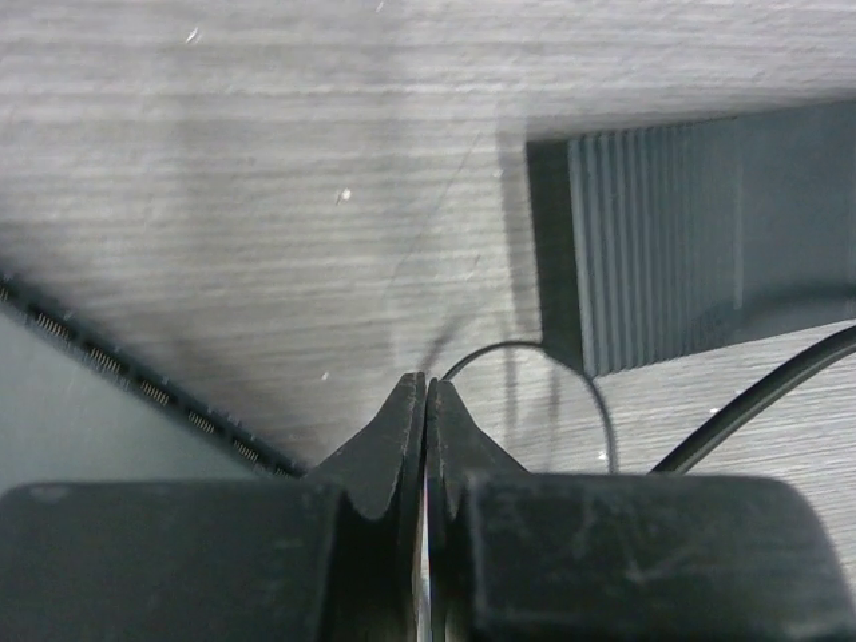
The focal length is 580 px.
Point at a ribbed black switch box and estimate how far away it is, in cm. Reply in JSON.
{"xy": [742, 228], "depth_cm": 16.0}
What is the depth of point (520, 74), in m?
0.164
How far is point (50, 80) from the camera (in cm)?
14.0
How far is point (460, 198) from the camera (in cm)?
16.8
